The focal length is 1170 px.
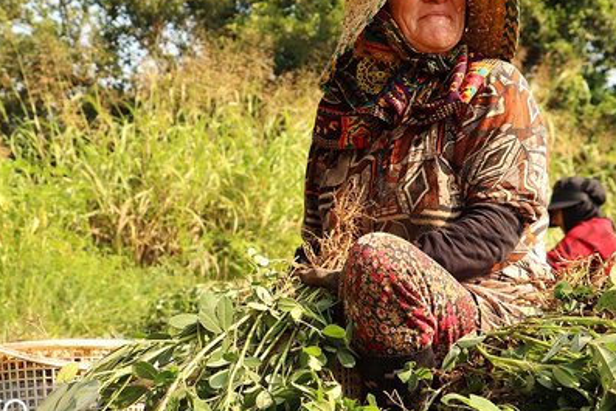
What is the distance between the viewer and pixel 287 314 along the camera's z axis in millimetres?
2403

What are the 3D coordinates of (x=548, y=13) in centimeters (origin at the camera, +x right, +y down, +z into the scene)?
(271, -217, 1342)

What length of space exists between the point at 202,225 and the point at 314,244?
16.0 feet

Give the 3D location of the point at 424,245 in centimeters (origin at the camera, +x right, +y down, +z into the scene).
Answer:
(25, 9, 256)

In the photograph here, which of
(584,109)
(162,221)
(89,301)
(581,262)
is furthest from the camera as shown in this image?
(584,109)

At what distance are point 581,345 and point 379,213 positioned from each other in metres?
0.85

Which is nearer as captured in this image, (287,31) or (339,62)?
(339,62)

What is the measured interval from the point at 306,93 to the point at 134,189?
2172 mm

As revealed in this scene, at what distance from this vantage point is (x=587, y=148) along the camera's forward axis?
1087cm

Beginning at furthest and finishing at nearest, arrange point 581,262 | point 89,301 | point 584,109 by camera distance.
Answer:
point 584,109
point 89,301
point 581,262

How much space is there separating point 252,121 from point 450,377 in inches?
269

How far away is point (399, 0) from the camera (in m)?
2.85

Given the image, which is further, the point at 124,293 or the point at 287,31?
the point at 287,31

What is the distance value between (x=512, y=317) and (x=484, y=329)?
12 cm

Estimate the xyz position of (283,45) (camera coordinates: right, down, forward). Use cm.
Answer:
(-29, -184, 1351)

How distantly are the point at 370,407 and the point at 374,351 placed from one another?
25 centimetres

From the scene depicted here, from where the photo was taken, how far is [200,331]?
241cm

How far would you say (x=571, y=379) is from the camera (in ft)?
6.43

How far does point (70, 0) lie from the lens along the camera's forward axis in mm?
15349

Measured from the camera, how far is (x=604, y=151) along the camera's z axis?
39.3 feet

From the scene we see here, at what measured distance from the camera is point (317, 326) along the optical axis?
7.97 feet

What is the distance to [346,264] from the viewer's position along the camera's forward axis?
2382 millimetres

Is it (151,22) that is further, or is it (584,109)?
(151,22)
